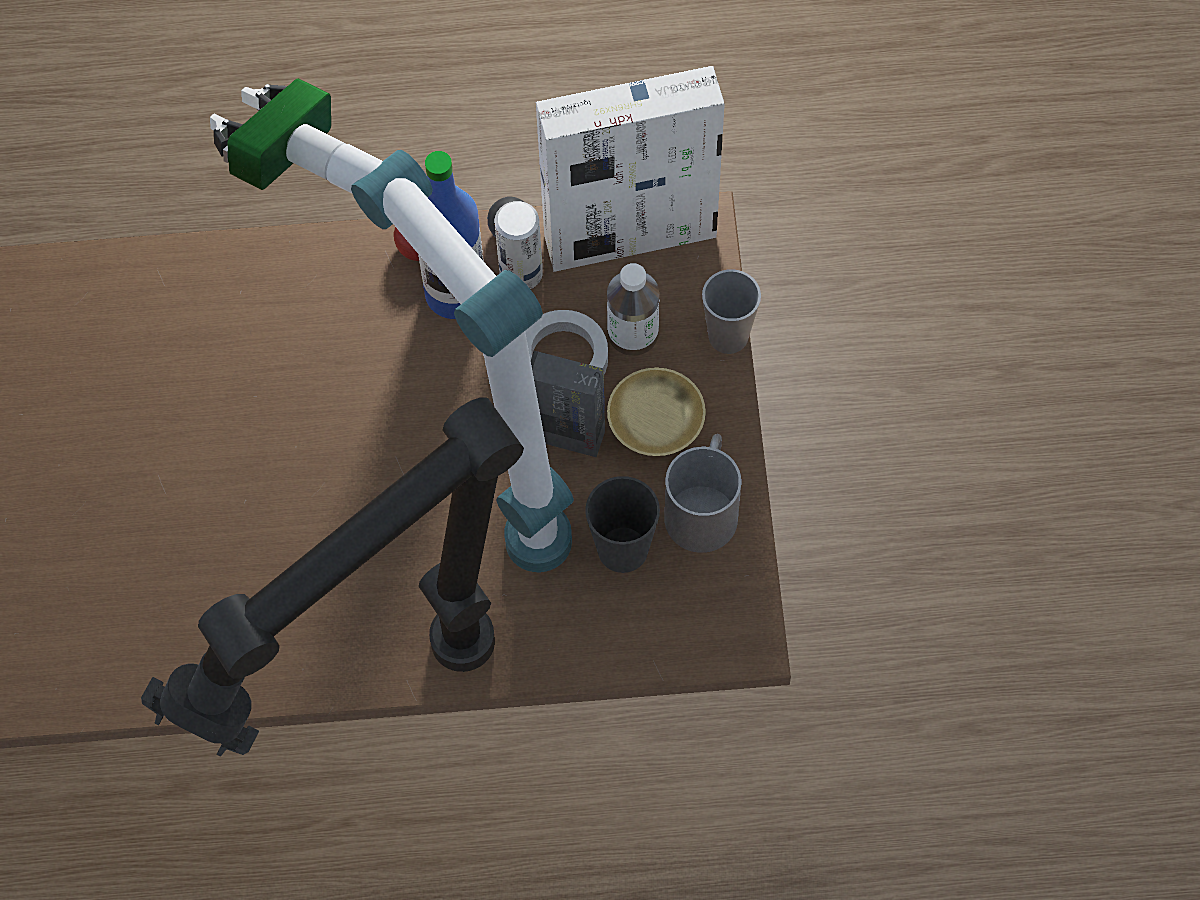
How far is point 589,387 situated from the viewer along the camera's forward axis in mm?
2809

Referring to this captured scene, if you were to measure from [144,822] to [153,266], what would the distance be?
86.8 cm

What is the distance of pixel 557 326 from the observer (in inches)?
118.75

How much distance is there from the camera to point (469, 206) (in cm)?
286.6

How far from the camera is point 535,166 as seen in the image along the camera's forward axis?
3950 millimetres

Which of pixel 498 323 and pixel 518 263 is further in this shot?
pixel 518 263

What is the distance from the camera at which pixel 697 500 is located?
2926 millimetres

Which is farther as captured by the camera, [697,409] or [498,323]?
[697,409]

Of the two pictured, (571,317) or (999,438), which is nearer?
(571,317)

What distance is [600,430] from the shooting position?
2928 millimetres

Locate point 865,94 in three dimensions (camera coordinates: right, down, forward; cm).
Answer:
(42.7, -57.2, 399.9)

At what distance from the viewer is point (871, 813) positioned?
3.492m

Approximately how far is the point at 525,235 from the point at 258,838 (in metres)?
1.047

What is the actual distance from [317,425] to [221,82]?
1.221 m

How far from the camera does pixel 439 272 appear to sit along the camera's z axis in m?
2.512

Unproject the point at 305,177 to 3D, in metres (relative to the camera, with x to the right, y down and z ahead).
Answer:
(-0.468, -0.433, 3.946)

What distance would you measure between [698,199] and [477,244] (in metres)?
0.278
